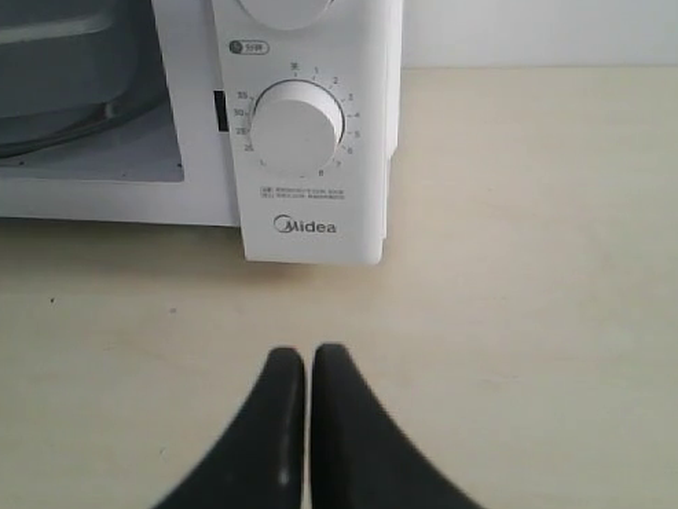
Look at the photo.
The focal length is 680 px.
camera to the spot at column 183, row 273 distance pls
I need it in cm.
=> 41.2
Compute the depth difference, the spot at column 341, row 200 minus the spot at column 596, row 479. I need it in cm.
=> 6.1
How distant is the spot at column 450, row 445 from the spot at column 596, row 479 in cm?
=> 6.0
